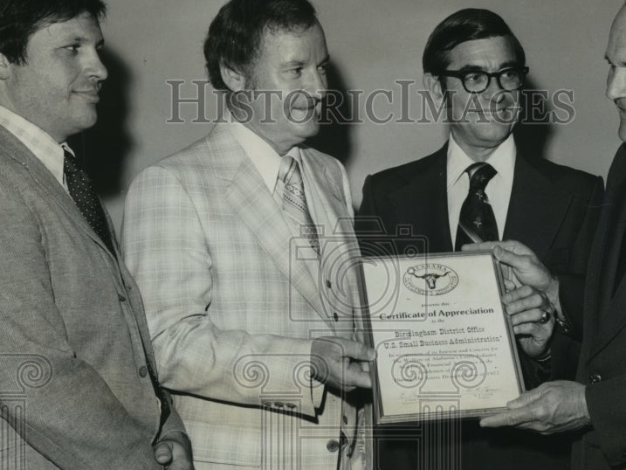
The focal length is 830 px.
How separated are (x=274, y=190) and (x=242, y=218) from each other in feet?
0.49

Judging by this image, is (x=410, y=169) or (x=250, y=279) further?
(x=410, y=169)

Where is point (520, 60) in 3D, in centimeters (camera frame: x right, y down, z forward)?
(65, -54, 256)

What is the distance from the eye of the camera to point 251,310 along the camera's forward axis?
2.18m

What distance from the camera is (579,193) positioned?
2499mm

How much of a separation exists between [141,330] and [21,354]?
359mm

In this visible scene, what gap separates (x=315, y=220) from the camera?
237 centimetres

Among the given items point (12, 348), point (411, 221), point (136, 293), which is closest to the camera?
point (12, 348)

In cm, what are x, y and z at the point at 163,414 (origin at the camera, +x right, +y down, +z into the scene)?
(-38, 46, 212)

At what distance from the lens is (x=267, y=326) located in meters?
2.19

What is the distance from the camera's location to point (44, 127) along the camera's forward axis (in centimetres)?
207

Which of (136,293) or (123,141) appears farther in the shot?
(123,141)

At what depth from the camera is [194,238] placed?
84.0 inches

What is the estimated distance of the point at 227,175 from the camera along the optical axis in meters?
2.24

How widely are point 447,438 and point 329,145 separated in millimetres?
1211

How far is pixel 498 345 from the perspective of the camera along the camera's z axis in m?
2.16

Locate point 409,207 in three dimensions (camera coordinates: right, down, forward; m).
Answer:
(0.30, -0.08, 2.55)

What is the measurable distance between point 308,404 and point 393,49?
4.88ft

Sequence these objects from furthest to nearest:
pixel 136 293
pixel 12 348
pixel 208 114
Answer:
1. pixel 208 114
2. pixel 136 293
3. pixel 12 348

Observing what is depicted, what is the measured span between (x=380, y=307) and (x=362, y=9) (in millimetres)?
1324

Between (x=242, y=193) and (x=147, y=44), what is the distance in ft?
3.15

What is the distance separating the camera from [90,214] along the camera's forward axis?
82.6 inches

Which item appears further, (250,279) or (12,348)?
(250,279)
